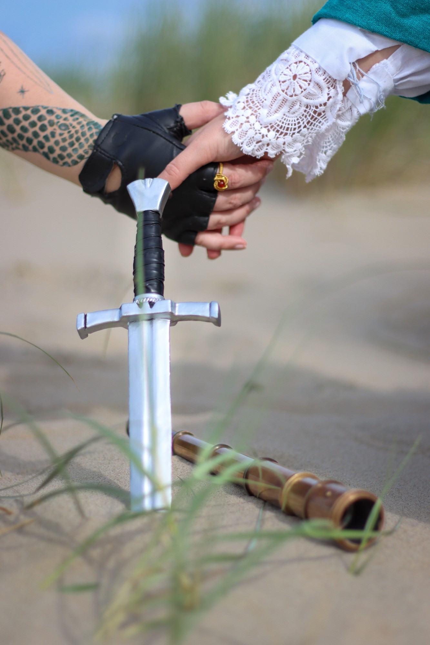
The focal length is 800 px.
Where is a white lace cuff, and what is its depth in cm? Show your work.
Position in the image: (292, 114)
Endpoints: (219, 100), (357, 118)
Apparent size = √((357 - 219)² + (118 - 100)²) = 139 px
True size ≈ 15.6 cm
Distance = focal length · true size / apparent size = 800 · 15.6 / 139 = 89.8 cm
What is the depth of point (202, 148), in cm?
92.0
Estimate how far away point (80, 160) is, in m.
0.988
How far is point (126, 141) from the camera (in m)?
0.970
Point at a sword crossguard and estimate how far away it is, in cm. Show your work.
Position in the image: (147, 313)
Endpoints: (76, 321), (218, 308)
Apparent size = √((218 - 76)² + (321 - 308)²) = 143 px
True size ≈ 13.1 cm
Distance = focal length · true size / apparent size = 800 · 13.1 / 143 = 73.3 cm
